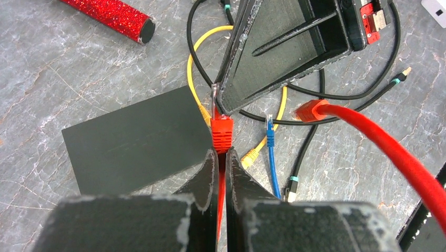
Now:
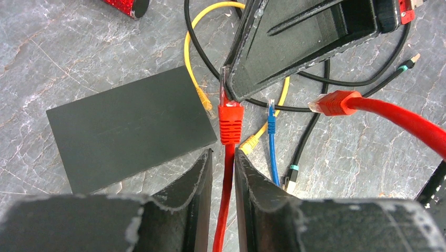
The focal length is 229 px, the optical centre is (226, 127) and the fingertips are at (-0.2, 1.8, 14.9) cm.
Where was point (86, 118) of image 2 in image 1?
[97, 136]
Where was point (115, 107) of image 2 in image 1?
[124, 125]
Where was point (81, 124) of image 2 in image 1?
[93, 141]
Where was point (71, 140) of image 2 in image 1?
[84, 157]
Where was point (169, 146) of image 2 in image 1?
[174, 160]
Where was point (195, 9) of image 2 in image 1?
[197, 33]
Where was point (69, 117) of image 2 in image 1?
[82, 135]
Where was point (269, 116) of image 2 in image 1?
[268, 130]
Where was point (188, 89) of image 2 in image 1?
[191, 107]
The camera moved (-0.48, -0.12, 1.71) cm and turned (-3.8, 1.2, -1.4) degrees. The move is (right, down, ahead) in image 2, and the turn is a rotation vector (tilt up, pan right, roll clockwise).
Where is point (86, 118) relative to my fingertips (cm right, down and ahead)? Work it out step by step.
Same point in image 1: (97, 136)
Lens distortion: small
With the camera's turn undone = (97, 136) rotated by (3.8, -1.2, 1.4) degrees = (91, 118)
Parallax in x = 91 - 86 = 5 px, too small to triangulate
Estimated depth ≈ 24.4 cm
Right of the camera ≈ -15.1 cm
Down from the camera ≈ -0.9 cm
From the fingertips = (right, down, depth) - fingertips = (-15.1, -0.9, 24.4) - (-0.2, 1.8, 14.9) = (-14.9, -2.7, 9.5) cm
Would the fingertips close on that exact spot? no
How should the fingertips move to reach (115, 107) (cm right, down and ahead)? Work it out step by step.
Same point in image 1: (124, 125)
Lens distortion: small
With the camera's turn undone = (124, 125) rotated by (3.8, -1.2, 1.4) degrees = (118, 107)
Parallax in x = 118 - 115 = 3 px, too small to triangulate
Estimated depth ≈ 25.1 cm
Right of the camera ≈ -12.3 cm
Down from the camera ≈ -2.1 cm
From the fingertips = (right, down, depth) - fingertips = (-12.3, -2.1, 25.1) - (-0.2, 1.8, 14.9) = (-12.1, -3.9, 10.2) cm
Would the fingertips close on that exact spot? no
